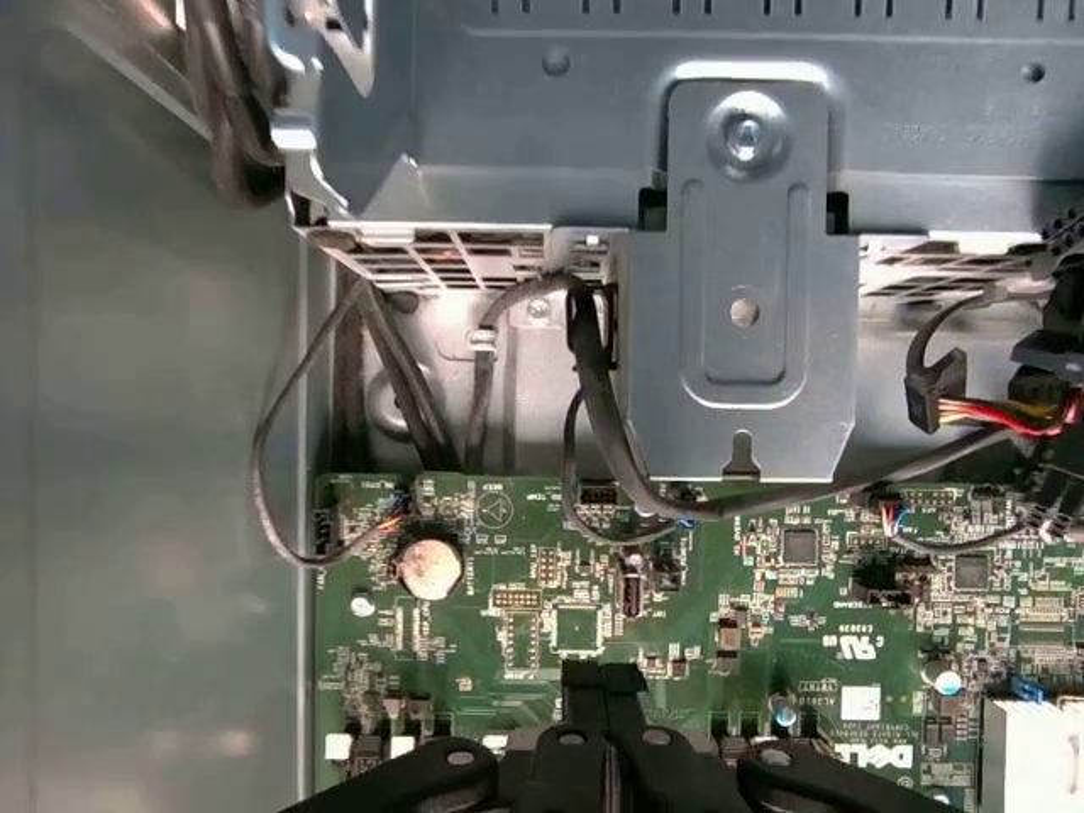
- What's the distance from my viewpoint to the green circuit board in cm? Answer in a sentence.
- The camera sees the green circuit board at a depth of 22.3 cm.
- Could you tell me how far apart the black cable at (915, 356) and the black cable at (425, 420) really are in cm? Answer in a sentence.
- As the crow flies, the black cable at (915, 356) to the black cable at (425, 420) is 15.7 cm.
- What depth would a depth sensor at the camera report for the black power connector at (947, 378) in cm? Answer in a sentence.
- The distance from the camera to the black power connector at (947, 378) is 18.0 cm.
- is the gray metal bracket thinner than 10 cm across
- Yes.
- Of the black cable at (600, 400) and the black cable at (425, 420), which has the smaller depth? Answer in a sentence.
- In the comparison between the black cable at (600, 400) and the black cable at (425, 420), the closer to the camera is the black cable at (600, 400).
